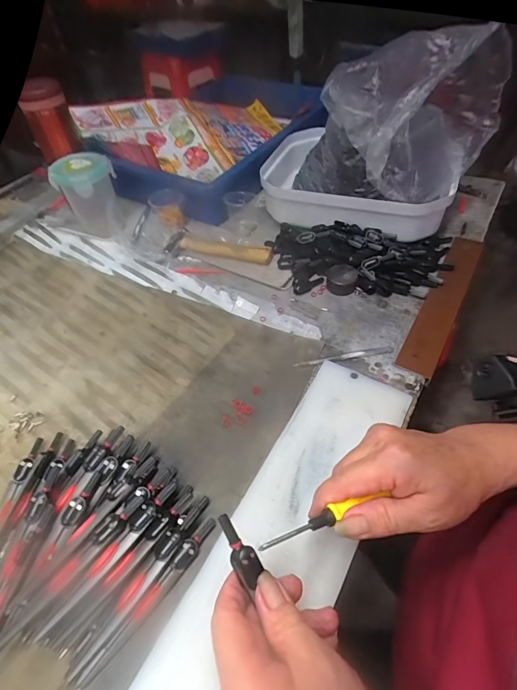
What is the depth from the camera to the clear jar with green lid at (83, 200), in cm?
57.5
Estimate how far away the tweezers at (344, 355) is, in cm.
40.5
